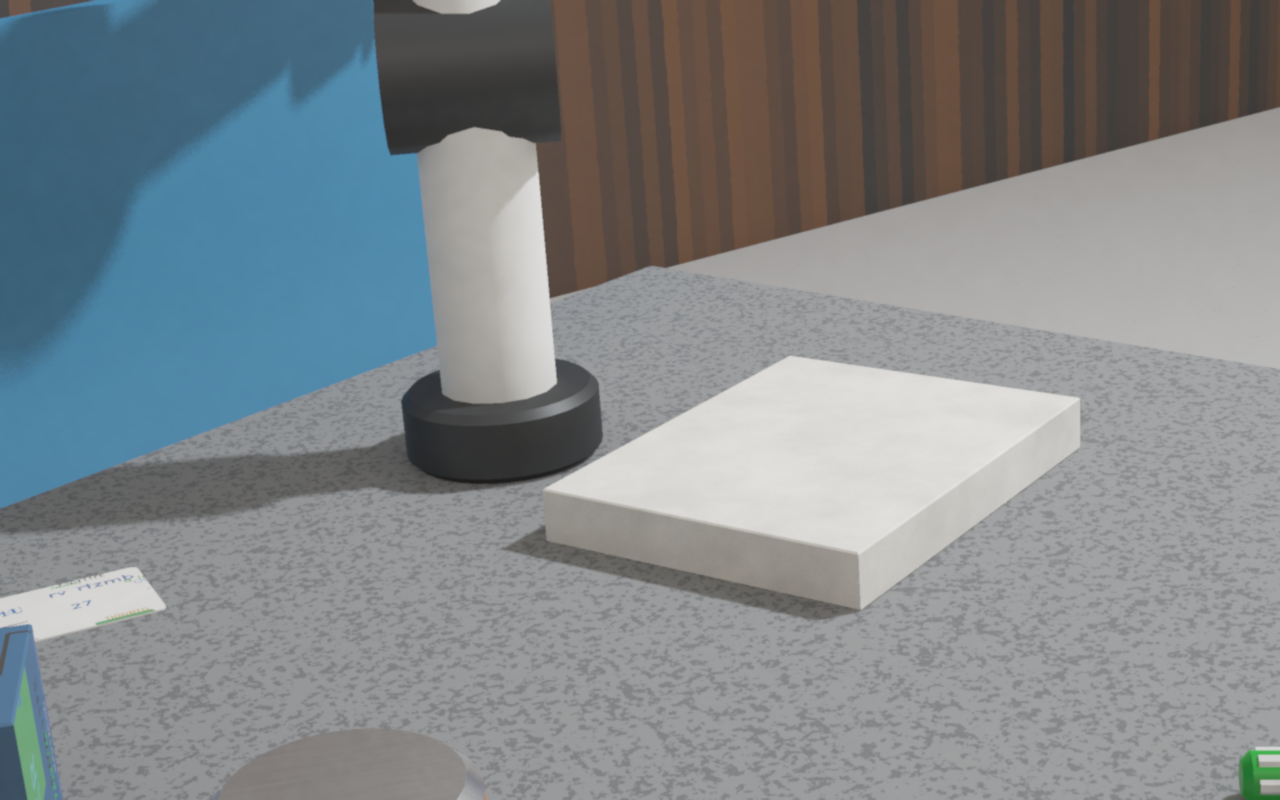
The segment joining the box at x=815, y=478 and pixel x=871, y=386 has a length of 123 millimeters.
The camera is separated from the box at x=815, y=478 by 930 millimeters.
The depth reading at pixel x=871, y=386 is 1040 millimeters.
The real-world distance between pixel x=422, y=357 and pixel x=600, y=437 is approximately 203 millimeters.
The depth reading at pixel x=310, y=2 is 1270 millimeters.
